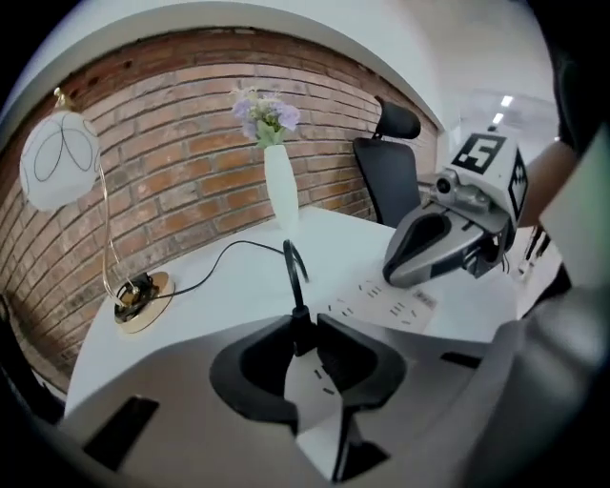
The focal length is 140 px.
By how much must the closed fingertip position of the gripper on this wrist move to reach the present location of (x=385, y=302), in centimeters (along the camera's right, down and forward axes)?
(7.1, 0.4, 1.5)

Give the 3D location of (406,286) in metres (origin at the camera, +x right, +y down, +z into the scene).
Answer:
(0.105, 0.043, 0.128)

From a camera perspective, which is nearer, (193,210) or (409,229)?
(409,229)

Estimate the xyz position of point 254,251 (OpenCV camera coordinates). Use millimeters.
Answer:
(-114, 15, 313)

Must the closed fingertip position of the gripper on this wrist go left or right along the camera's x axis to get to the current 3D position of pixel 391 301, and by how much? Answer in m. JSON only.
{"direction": "right", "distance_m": 0.078}

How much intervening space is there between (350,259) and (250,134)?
14.04 inches

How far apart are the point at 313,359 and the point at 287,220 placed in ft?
1.073

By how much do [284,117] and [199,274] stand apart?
375mm

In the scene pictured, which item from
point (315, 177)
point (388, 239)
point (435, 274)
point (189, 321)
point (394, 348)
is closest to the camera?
point (394, 348)

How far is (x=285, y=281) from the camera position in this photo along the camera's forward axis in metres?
0.216

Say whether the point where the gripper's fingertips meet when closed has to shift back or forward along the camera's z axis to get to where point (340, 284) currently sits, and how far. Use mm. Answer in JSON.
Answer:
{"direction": "forward", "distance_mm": 83}

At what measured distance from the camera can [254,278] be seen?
0.233 meters

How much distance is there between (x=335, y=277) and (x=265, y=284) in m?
0.109

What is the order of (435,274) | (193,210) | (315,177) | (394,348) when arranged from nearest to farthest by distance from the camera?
1. (394,348)
2. (435,274)
3. (193,210)
4. (315,177)

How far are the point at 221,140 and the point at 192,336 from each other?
1.512 feet

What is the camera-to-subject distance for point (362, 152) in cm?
49.3

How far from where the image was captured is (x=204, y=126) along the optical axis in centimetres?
27.8

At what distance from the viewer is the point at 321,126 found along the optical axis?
0.471 m

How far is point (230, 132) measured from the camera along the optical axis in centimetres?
32.3

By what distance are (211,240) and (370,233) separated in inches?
17.61

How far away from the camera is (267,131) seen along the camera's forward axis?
0.261m

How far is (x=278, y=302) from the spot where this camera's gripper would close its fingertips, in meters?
0.088

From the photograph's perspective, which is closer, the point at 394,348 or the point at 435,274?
the point at 394,348

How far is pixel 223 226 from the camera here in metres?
0.410

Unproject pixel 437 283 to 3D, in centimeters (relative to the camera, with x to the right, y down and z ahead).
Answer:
(15.1, 4.5, 12.8)

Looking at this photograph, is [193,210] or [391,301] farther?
[193,210]

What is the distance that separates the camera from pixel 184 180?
0.304m
